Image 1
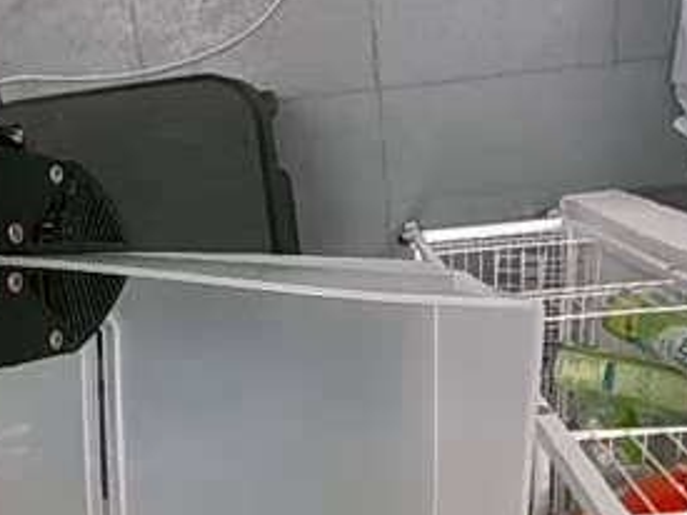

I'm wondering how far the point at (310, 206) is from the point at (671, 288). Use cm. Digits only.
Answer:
59.0
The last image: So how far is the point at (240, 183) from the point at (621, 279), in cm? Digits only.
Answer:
54.4
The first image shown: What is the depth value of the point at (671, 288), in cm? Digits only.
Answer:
65.5
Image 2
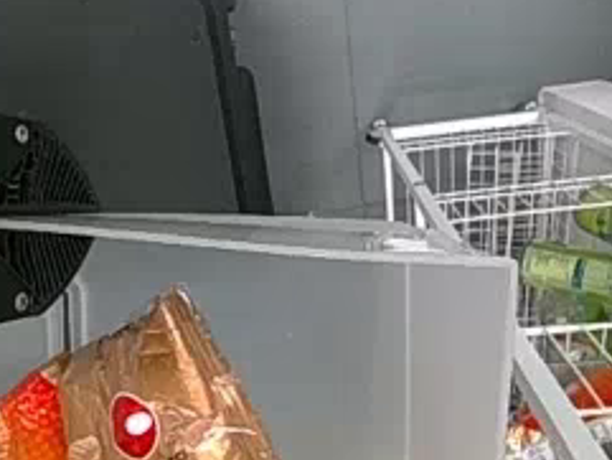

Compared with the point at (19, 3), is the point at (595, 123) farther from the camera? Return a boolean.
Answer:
True
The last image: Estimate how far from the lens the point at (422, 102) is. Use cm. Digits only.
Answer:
99.3
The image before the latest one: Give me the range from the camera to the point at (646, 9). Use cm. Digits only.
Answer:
95.1
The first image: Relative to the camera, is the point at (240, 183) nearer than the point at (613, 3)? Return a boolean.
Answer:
True
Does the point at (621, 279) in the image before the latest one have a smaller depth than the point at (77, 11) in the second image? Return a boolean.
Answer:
False
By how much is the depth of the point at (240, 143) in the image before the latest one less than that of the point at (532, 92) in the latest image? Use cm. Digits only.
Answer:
32.2
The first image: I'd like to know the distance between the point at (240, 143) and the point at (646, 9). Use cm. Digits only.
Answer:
74.6
